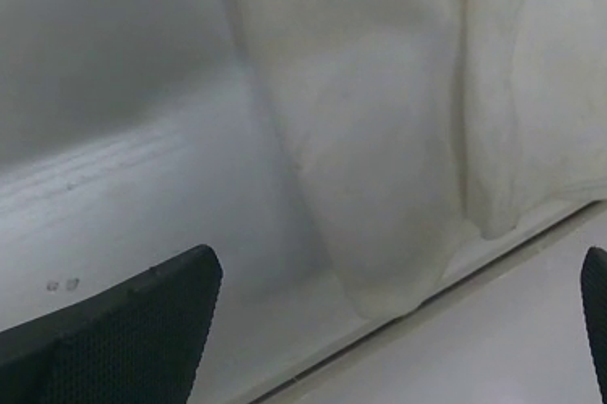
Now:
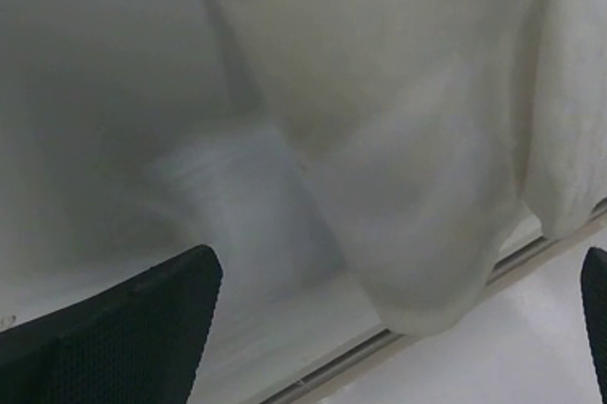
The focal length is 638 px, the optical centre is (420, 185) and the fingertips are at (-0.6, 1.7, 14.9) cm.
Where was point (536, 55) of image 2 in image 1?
[464, 92]
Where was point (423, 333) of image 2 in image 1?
[392, 321]
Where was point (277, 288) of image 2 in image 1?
[271, 282]
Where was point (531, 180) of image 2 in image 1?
[470, 195]
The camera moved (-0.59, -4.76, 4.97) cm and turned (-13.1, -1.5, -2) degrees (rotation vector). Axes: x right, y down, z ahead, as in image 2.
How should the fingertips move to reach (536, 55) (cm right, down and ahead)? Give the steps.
Same point in image 1: (464, 92)
Lens distortion: small
Without the rotation = (464, 92) rotated by (13.1, 1.5, 2) degrees = (490, -63)
Disparity in y = -63 - 55 = -118 px
Pixels from centre = -63 - 185 = -248 px
Depth = (focal length · move down - pixels from centre · move ahead) / disparity = (638 · (-4.76) - (-248) · 4.97) / (-118) = (-3036.88 - (-1232.56)) / (-118) = -1804.32 / (-118) = 15.3 cm
Right of the camera = (x - centre x) · depth / focal length = (536 - 420) · 15.3 / 638 = 2.8 cm
Down from the camera = (y - centre y) · depth / focal length = (55 - 185) · 15.3 / 638 = -3.1 cm
Offset = (right, down, depth) - fingertips = (2.8, -3.1, 15.3) - (-0.6, 1.7, 14.9) = (3.4, -4.8, 0.4) cm
Is that point where the fingertips would close? no
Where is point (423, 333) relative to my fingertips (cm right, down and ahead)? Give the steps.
Same point in image 1: (392, 321)
Lens distortion: small
Without the rotation = (392, 321) rotated by (13.1, 1.5, 2) degrees = (407, 172)
Disparity in y = 172 - 333 = -161 px
Pixels from centre = 172 - 185 = -13 px
Depth = (focal length · move down - pixels from centre · move ahead) / disparity = (638 · (-4.76) - (-13) · 4.97) / (-161) = (-3036.88 - (-64.61)) / (-161) = -2972.27 / (-161) = 18.5 cm
Right of the camera = (x - centre x) · depth / focal length = (423 - 420) · 18.5 / 638 = 0.1 cm
Down from the camera = (y - centre y) · depth / focal length = (333 - 185) · 18.5 / 638 = 4.3 cm
Offset = (right, down, depth) - fingertips = (0.1, 4.3, 18.5) - (-0.6, 1.7, 14.9) = (0.7, 2.6, 3.6) cm
Is that point where the fingertips would close? no
